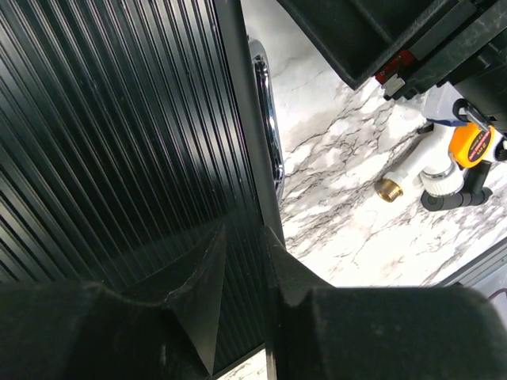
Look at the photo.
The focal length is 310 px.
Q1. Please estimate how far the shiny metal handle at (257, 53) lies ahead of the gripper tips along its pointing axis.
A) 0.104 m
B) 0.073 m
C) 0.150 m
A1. A

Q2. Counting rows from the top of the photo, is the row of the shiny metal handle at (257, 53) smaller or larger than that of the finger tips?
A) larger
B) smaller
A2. B

